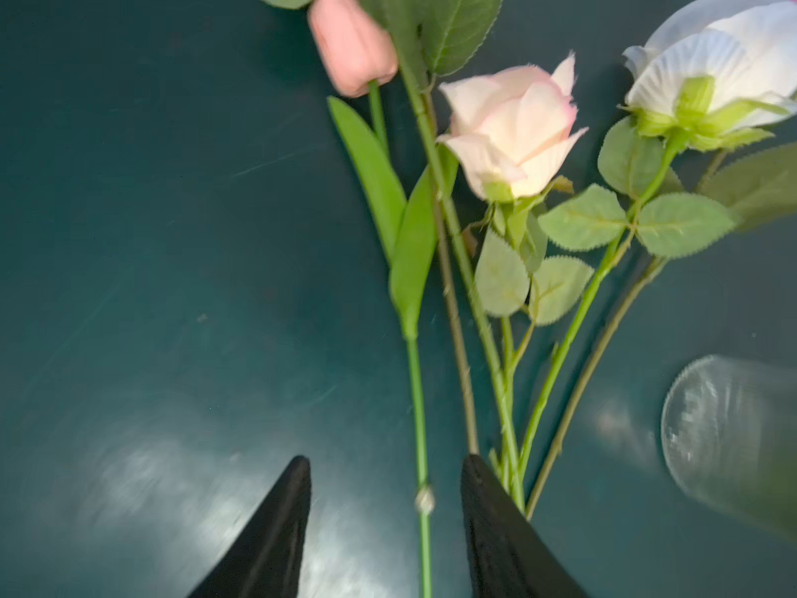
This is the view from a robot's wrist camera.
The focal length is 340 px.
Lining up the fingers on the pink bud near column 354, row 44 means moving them 1.3 centimetres left and 11.2 centimetres up.
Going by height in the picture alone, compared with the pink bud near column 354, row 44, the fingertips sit lower.
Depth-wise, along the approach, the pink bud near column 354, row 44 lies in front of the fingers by 11.9 centimetres.
